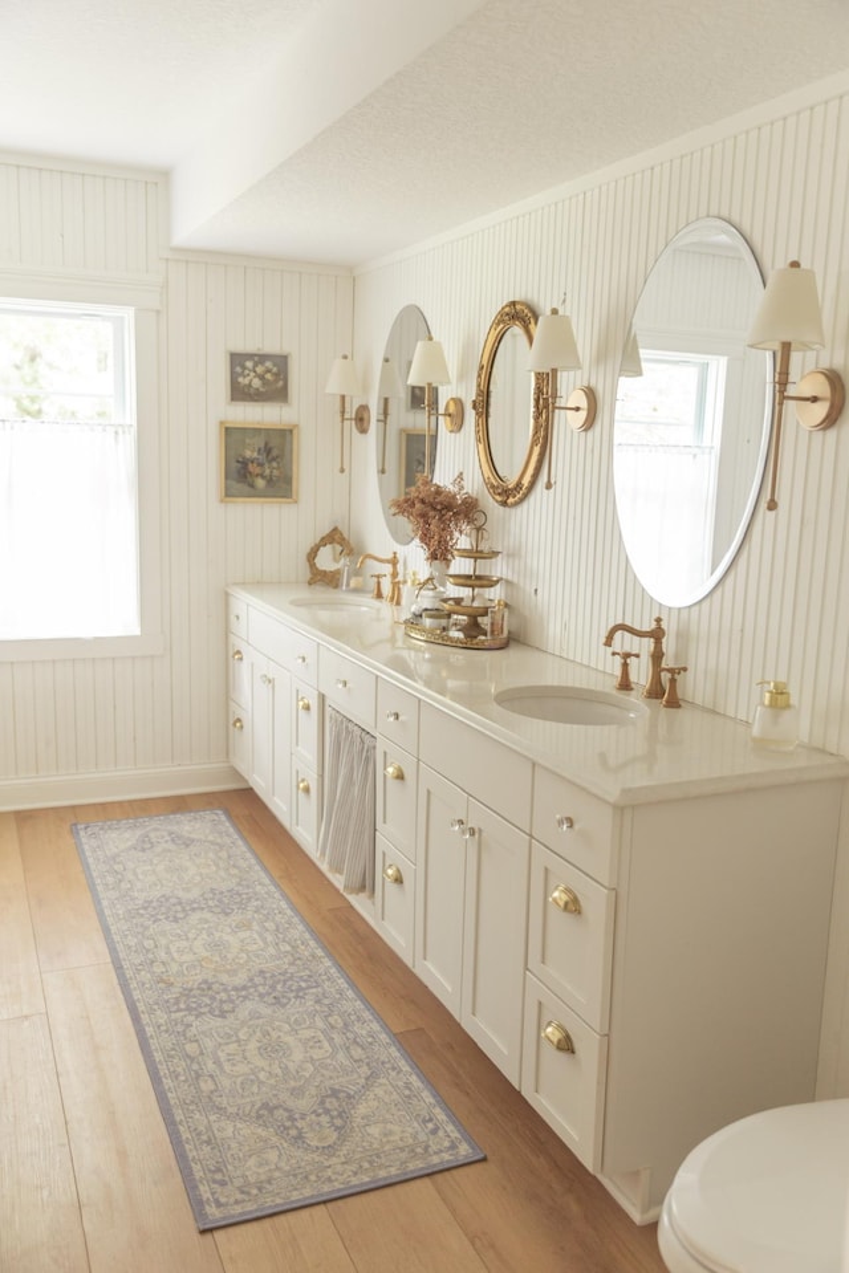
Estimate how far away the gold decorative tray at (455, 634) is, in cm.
322.7
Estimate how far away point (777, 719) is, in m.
2.12
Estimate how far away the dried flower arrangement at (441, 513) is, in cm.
350.6
